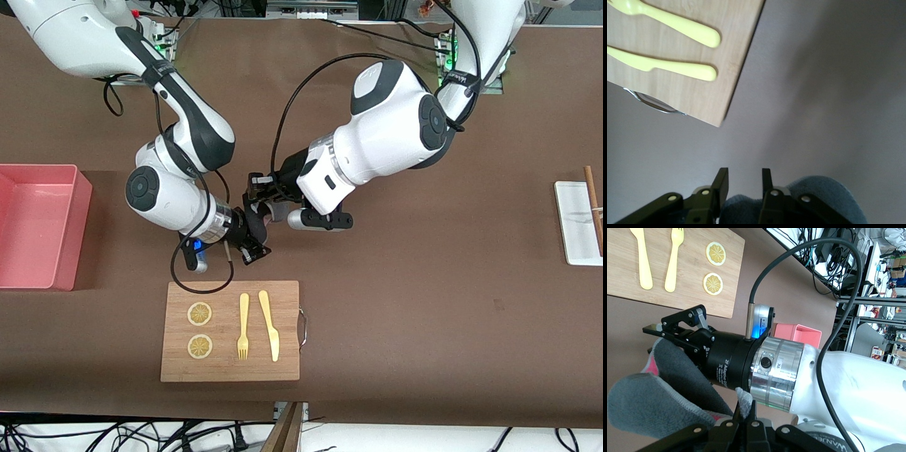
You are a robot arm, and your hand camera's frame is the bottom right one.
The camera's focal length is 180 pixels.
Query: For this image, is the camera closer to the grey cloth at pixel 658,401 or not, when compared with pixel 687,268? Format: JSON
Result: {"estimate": true}
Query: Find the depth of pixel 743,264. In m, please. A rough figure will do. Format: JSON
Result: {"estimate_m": 0.57}
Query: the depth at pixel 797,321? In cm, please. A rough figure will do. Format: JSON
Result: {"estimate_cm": 88}
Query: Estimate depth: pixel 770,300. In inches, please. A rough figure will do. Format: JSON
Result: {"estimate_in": 28}
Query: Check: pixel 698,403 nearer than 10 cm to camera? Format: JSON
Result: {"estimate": false}
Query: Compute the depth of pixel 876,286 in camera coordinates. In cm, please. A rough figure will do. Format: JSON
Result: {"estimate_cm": 184}
